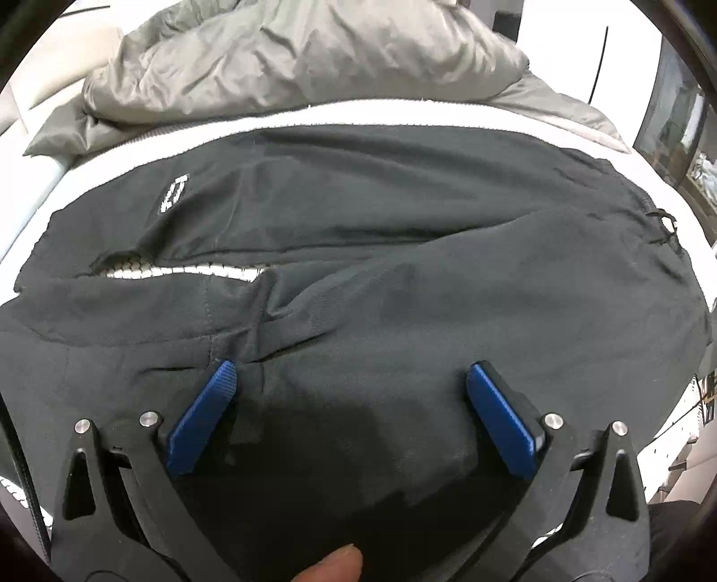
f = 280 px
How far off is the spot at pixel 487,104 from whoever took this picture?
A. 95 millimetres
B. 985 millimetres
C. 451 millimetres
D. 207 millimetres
C.
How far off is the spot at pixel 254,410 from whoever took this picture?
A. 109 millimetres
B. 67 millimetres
A.
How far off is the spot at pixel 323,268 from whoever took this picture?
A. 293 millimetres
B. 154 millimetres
B.
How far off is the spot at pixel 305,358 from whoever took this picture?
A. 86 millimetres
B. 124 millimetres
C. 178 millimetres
B.
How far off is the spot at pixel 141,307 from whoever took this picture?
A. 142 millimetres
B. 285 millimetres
A.
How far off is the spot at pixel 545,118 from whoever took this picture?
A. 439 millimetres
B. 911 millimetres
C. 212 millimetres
A.
